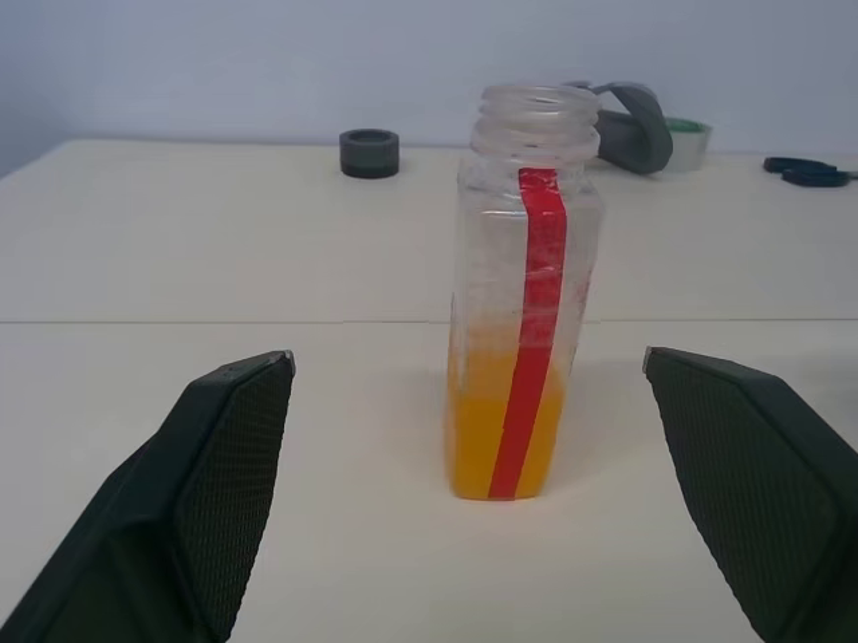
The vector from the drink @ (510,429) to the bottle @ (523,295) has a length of 5.4 centimeters.
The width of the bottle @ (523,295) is 4.1 centimeters.
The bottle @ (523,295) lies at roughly 16.0 centimeters from the camera.
